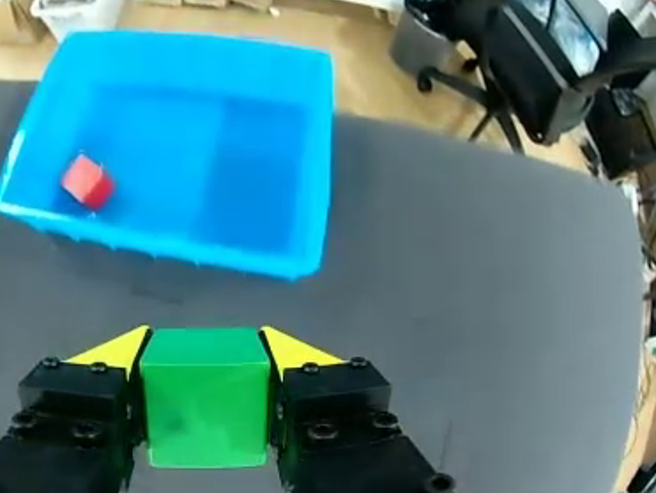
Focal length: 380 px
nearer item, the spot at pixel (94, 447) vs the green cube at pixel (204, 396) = the spot at pixel (94, 447)
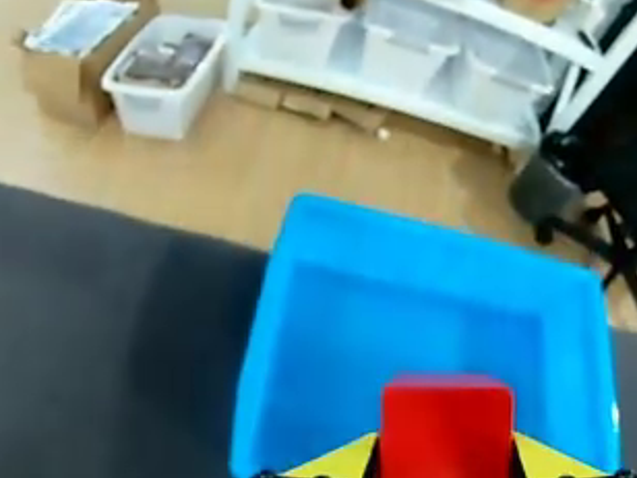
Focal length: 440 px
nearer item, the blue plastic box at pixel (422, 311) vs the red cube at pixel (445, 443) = the red cube
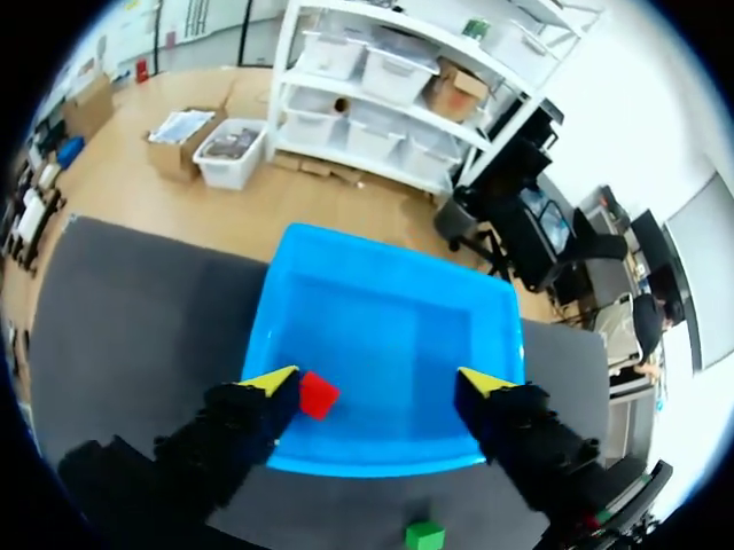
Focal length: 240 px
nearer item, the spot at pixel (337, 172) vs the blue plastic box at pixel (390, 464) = the blue plastic box at pixel (390, 464)
